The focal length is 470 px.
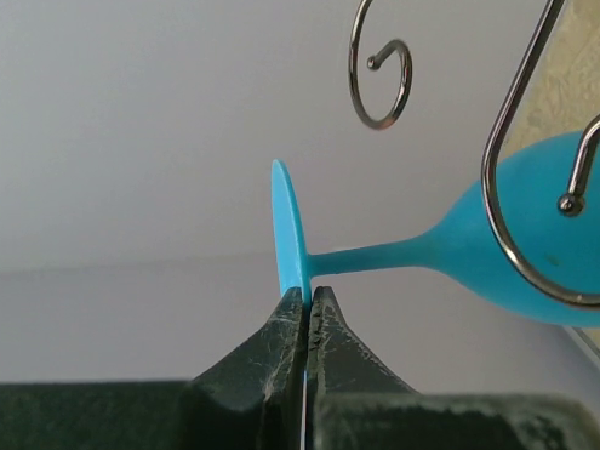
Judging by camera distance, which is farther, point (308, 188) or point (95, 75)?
point (308, 188)

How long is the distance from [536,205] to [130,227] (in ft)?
1.584

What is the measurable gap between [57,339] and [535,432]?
20.64 inches

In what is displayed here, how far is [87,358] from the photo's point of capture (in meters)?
0.464

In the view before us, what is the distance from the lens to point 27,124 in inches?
17.87

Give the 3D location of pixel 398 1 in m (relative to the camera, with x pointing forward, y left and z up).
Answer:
(0.457, -0.097, 0.221)

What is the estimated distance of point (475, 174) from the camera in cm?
61.8

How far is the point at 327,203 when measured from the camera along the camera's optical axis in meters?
0.591

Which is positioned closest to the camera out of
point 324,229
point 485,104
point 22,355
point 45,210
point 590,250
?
point 590,250

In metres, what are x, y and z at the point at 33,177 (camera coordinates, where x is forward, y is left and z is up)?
(0.486, 0.264, 0.047)

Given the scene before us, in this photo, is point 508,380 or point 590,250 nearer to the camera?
point 590,250

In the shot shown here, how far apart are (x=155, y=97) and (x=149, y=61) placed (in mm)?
35

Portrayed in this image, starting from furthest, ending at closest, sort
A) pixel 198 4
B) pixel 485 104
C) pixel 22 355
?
pixel 485 104
pixel 22 355
pixel 198 4

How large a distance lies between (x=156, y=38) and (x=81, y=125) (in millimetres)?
113

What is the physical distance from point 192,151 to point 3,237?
219 millimetres

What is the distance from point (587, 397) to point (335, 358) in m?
0.518

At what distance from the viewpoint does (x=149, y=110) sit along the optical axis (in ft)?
1.546

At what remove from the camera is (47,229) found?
0.524m

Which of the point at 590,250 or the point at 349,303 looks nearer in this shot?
the point at 590,250

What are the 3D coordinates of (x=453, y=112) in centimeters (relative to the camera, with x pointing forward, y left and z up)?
(55.2, -18.5, 13.6)

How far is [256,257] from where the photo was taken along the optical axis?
1.982 ft

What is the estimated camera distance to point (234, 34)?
44.5 cm

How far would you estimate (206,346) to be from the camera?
19.18 inches
